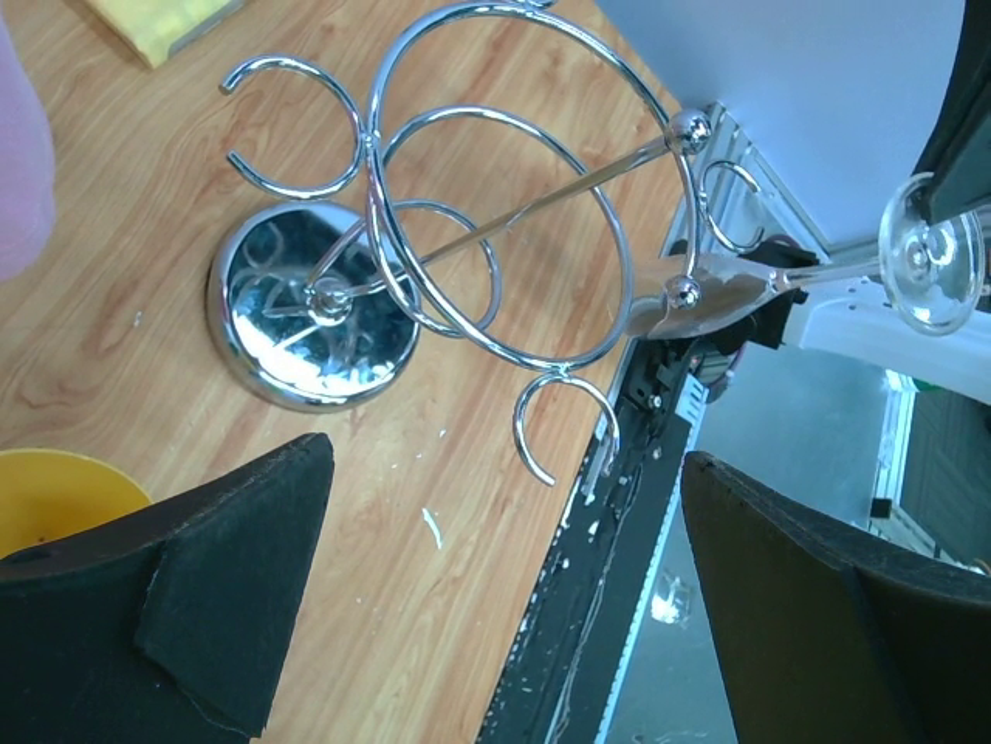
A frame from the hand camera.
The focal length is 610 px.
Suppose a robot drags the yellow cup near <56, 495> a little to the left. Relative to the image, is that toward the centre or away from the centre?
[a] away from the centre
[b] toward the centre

a

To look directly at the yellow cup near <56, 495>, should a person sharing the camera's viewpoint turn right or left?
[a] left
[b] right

a

